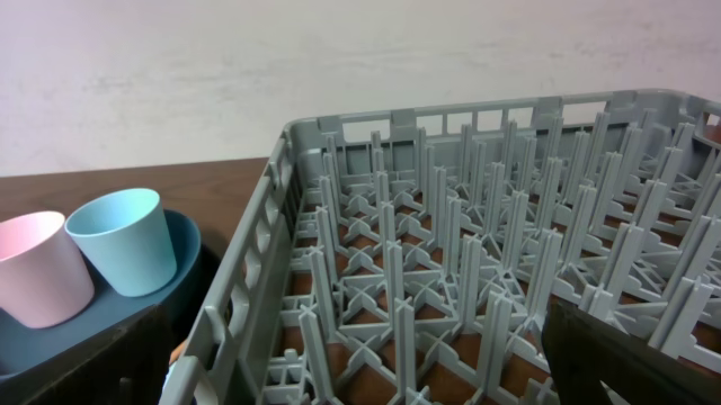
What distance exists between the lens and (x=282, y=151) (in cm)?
39.9

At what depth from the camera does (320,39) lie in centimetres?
51.6

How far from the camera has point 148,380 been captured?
0.265 ft

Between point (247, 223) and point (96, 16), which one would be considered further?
point (96, 16)

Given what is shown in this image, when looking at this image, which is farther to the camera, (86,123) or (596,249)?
(86,123)

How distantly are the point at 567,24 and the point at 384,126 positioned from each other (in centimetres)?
28.3

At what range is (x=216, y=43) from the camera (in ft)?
1.72

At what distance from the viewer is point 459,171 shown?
1.514 ft

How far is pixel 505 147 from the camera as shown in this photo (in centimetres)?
43.3

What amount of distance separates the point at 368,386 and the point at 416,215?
20.1 cm

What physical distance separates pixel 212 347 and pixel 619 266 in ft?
0.92

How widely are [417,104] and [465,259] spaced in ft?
1.15

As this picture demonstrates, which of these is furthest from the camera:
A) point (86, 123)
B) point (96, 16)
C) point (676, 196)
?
point (86, 123)

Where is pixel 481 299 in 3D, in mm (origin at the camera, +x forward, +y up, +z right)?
(297, -80, 101)

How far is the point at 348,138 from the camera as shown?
506 millimetres

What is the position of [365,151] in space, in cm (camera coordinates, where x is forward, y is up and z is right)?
(46.7, 6.3, 1.0)

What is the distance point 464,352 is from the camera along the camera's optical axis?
0.27 meters

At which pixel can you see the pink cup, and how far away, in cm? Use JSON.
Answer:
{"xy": [39, 270], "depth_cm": 28.8}
